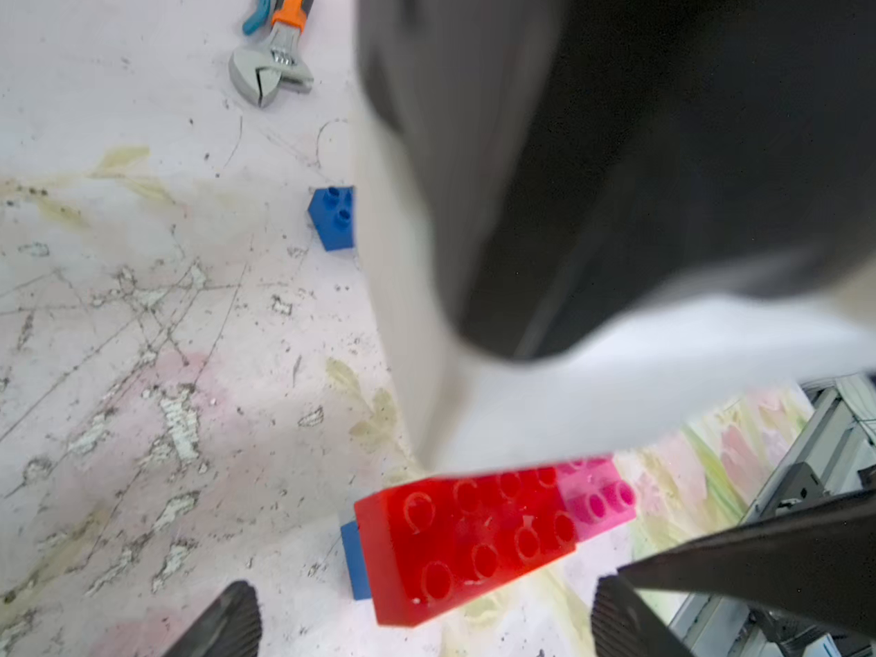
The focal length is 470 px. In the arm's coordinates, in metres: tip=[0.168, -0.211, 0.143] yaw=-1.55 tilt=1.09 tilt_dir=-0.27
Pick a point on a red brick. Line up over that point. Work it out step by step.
Red brick: pixel (462, 545)
Going straight down, the gripper lands at: (272, 622)
Error right in the image ~ 0.023 m
Error up in the image ~ 0.015 m
Image right, in the arm's axes = (cos(yaw), sin(yaw)) = (cos(-1.55), sin(-1.55)) = (0.021, -1.000)
Image up, in the arm's axes = (-sin(yaw), cos(yaw)) = (1.000, 0.021)
Move = error right * image right + error up * image up = 0.023 * (0.021, -1.000) + 0.015 * (1.000, 0.021) = (0.015, -0.023) m
New position = tip + move = (0.168, -0.211) + (0.015, -0.023) = (0.183, -0.234) m
Distance to move = sqrt(0.015**2 + (-0.023)**2) = 0.027 m
Lined up already (within 0.02 m)? 0.027 >= 0.02, so no
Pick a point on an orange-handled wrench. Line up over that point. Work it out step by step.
Orange-handled wrench: pixel (280, 56)
Going straight down, the gripper lands at: (272, 622)
Error right in the image ~ -0.054 m
Error up in the image ~ 0.327 m
Image right, in the arm's axes = (cos(yaw), sin(yaw)) = (cos(-1.55), sin(-1.55)) = (0.021, -1.000)
Image up, in the arm's axes = (-sin(yaw), cos(yaw)) = (1.000, 0.021)
Move = error right * image right + error up * image up = -0.054 * (0.021, -1.000) + 0.327 * (1.000, 0.021) = (0.326, 0.061) m
New position = tip + move = (0.168, -0.211) + (0.326, 0.061) = (0.494, -0.150) m
Distance to move = sqrt(0.326**2 + 0.061**2) = 0.332 m
Lined up already (within 0.02 m)? 0.332 >= 0.02, so no
